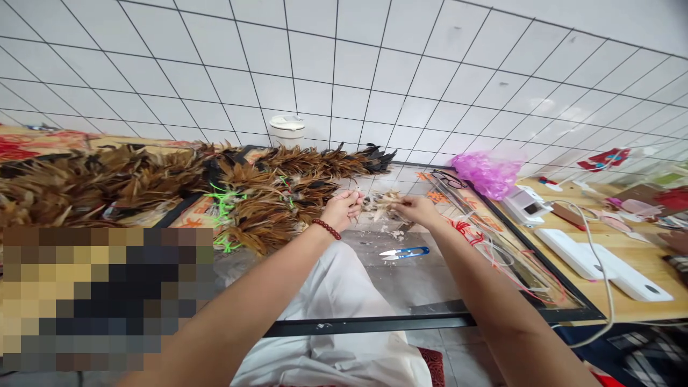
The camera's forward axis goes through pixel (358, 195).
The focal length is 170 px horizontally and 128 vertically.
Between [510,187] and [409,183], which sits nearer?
[510,187]

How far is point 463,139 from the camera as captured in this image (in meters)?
0.59

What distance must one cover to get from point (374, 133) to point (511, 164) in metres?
0.46

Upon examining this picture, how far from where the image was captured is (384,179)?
78.6 cm

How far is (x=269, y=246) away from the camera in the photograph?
0.29 metres

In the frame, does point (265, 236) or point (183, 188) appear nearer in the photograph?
point (265, 236)

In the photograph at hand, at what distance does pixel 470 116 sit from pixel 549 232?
0.49m

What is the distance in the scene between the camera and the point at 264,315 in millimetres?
192

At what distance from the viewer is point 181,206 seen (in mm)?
357

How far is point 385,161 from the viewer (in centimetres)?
53.1

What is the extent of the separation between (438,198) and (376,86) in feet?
1.46

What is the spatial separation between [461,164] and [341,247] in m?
0.58

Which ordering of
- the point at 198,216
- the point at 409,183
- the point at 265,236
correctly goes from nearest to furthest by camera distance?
the point at 265,236, the point at 198,216, the point at 409,183

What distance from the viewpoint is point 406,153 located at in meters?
0.64

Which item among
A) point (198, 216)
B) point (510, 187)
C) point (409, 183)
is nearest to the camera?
point (198, 216)

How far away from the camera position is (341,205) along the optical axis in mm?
320

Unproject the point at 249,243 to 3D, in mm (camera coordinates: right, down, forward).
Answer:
(-162, 96, 253)

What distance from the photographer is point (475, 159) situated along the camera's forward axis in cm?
63.5

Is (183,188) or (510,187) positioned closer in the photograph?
(183,188)

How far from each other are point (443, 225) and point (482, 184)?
14.51 inches

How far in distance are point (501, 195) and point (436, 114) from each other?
1.303 feet

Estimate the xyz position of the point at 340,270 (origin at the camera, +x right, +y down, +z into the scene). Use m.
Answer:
(-0.042, 0.232, 0.394)

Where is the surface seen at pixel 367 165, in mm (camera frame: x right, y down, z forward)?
(28, -124, 525)
